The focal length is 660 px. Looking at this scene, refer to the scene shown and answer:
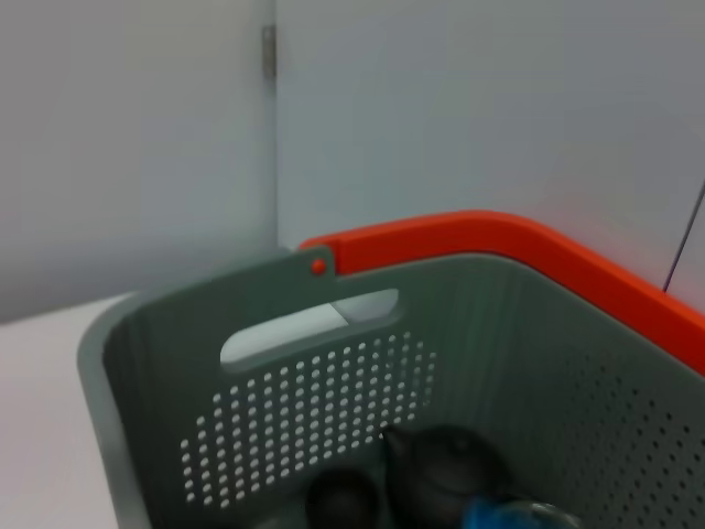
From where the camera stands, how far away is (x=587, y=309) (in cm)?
36.8

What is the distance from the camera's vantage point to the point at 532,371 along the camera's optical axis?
0.420 m

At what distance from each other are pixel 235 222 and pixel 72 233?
6.28 inches

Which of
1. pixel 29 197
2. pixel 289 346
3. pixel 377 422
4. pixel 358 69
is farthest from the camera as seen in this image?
pixel 29 197

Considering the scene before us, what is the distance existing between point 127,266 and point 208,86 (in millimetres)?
203

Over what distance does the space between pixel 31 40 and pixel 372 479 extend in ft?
1.417

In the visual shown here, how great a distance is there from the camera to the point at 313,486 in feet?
1.430

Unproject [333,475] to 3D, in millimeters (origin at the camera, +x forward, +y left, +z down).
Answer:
(440, 17, 137)

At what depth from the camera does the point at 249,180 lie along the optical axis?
693mm

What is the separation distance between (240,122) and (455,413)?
0.358 m

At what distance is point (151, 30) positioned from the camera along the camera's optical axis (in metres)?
0.575

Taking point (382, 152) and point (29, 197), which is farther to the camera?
point (29, 197)

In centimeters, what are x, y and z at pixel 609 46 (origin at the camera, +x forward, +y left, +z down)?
(33.4, -12.4, -11.0)

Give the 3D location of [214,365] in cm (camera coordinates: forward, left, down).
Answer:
(34.5, 7.5, 5.1)

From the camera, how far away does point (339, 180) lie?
1.945ft

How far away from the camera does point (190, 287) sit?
0.313 metres

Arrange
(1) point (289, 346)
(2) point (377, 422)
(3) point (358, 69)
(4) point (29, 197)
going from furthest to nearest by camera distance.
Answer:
(4) point (29, 197) → (3) point (358, 69) → (2) point (377, 422) → (1) point (289, 346)

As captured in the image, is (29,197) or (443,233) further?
(29,197)

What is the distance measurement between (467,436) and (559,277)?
5.03 inches

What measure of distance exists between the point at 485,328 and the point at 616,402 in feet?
0.304

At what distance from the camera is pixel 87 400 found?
245 mm

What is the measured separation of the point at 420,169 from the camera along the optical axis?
48.7 cm

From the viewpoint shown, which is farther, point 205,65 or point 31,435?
point 205,65
